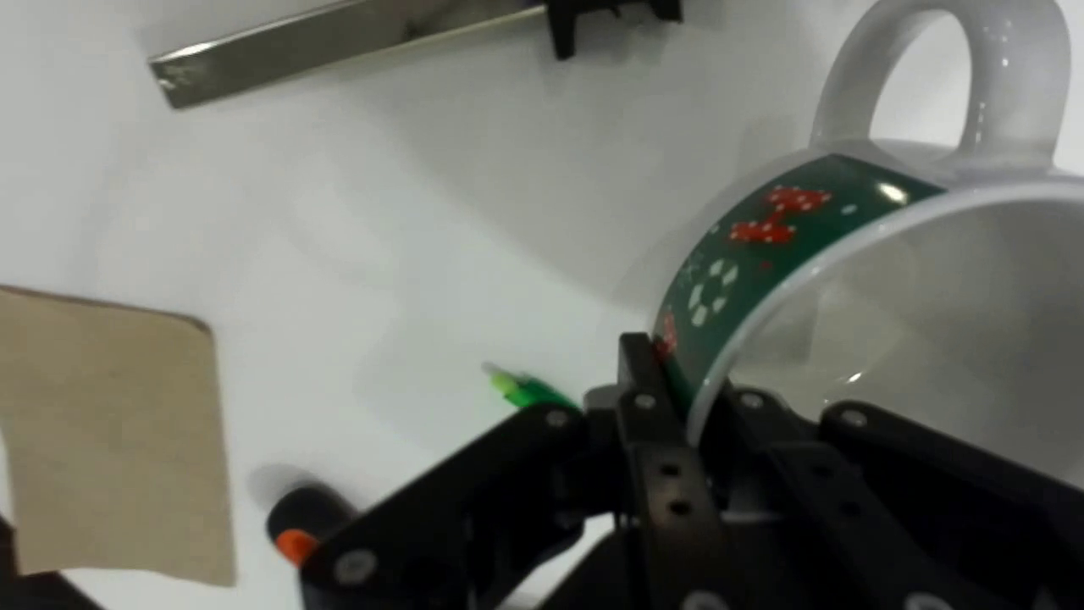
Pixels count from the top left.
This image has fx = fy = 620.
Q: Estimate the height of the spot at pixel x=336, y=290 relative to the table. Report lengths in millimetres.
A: Approx. 0 millimetres
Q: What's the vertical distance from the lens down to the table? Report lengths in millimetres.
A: Approx. 220 millimetres
